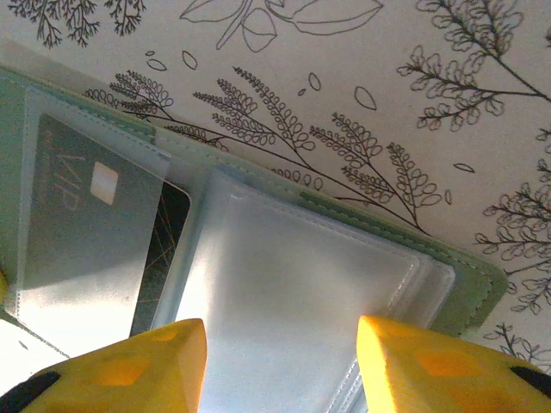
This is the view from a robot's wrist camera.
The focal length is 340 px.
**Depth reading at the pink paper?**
I can't tell, because I don't see any pink paper.

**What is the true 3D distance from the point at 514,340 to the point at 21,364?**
The distance is about 8 in.

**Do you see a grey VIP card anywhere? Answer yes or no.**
Yes.

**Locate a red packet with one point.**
I can't spot any red packet.

